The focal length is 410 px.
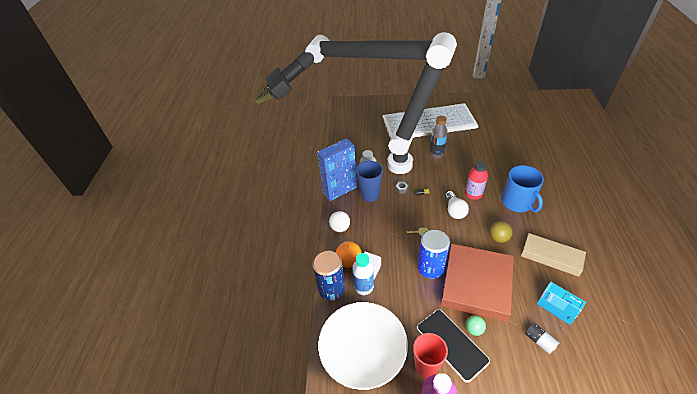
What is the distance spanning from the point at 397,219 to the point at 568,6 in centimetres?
198.4

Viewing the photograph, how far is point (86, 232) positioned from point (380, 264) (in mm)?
1814

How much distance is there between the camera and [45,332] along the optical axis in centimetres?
178.5

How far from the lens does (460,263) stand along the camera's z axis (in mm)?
1009

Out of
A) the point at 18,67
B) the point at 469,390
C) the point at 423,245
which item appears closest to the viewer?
the point at 469,390

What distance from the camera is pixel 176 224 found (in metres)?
2.16

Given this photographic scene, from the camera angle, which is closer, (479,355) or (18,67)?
(479,355)

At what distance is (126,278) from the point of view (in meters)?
1.95

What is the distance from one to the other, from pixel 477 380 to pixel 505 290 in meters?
0.21

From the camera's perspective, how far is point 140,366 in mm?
1664

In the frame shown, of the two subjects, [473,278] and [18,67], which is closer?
[473,278]

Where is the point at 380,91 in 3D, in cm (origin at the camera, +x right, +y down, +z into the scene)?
(22.5, -73.2, 286.7)

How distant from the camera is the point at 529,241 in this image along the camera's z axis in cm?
104.9

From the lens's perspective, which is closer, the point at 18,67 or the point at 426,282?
the point at 426,282

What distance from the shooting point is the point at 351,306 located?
0.92 metres

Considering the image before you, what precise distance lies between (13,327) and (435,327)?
74.92 inches

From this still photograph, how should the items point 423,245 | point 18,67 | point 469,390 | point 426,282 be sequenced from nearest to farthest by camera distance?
point 469,390 < point 423,245 < point 426,282 < point 18,67

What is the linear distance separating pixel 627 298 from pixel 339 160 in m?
0.77

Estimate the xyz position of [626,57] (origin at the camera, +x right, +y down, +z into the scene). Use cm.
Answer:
(148.2, -74.2, 220.2)

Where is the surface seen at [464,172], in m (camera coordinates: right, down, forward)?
(0.355, -0.074, 1.263)

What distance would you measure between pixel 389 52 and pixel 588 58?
1688mm

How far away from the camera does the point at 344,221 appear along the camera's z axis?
1.10m

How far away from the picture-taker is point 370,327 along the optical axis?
934mm
